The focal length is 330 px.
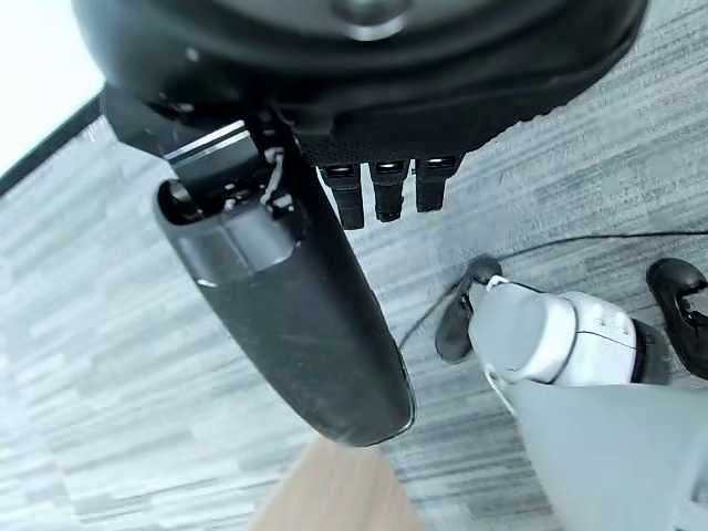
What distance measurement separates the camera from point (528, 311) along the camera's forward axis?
0.948 feet

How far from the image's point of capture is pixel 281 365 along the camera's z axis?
67 mm

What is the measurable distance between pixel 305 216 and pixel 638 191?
0.663m

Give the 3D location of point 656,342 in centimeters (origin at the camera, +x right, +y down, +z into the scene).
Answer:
(25.0, 5.3, 27.6)

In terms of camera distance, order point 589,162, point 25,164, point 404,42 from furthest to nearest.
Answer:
1. point 25,164
2. point 589,162
3. point 404,42

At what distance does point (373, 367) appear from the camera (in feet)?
0.260

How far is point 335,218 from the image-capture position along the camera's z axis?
7.2 centimetres

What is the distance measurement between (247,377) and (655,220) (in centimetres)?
79.5

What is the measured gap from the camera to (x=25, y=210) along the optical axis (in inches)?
36.08

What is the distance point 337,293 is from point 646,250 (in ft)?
2.145

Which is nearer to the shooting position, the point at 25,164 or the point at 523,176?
the point at 523,176

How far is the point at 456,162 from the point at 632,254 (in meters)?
0.596

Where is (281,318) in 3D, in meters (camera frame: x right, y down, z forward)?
(-0.014, 0.008, 0.064)

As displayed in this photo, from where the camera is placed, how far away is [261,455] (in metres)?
0.735

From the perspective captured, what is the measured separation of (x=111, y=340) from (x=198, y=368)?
26.2 centimetres

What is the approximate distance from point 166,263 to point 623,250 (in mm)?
879

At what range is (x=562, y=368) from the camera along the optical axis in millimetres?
251

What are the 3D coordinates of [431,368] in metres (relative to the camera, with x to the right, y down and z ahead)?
(0.146, 0.169, 0.619)

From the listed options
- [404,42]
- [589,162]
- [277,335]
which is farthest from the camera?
[589,162]

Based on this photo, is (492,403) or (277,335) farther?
(492,403)

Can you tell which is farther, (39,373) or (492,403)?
(39,373)

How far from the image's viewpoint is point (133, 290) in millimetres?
796

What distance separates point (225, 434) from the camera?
2.491 feet
